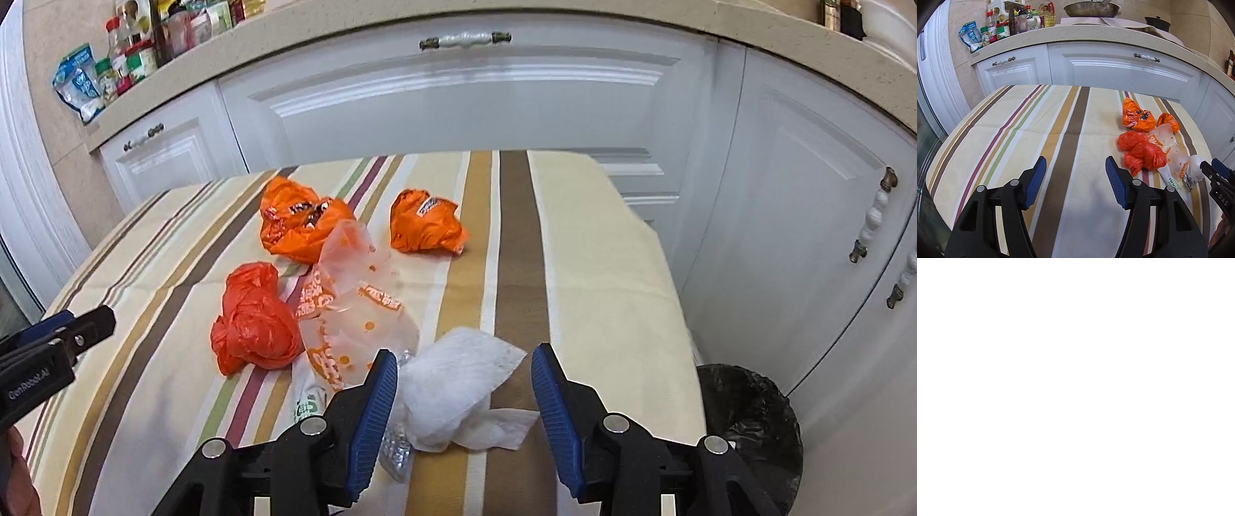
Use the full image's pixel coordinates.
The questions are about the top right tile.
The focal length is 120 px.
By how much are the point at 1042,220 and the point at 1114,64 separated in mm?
522

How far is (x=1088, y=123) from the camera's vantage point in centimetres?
26.5

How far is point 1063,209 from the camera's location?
141 mm

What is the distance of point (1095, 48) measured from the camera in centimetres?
38.5

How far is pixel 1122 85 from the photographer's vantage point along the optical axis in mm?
483

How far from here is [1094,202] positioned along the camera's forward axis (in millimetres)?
148

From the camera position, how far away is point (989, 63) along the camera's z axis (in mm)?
401

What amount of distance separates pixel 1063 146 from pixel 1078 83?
1.171 feet

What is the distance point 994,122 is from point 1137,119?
1.141ft

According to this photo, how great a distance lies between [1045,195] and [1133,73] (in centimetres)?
51.8

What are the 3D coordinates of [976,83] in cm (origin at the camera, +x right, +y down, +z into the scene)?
(-53.0, -23.6, 45.9)

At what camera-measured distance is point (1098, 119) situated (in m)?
0.276

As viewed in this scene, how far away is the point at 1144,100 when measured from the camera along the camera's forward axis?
0.342m

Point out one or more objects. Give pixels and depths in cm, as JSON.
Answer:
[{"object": "tabletop", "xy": [1016, 139], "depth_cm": 23.7}]

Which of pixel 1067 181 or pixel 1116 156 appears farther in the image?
pixel 1116 156

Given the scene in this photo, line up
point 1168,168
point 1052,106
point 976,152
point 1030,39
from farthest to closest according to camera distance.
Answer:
point 1030,39 > point 1052,106 > point 976,152 > point 1168,168

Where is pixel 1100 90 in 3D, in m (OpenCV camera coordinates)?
(0.077, -0.125, 0.385)

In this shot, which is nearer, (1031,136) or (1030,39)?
(1031,136)
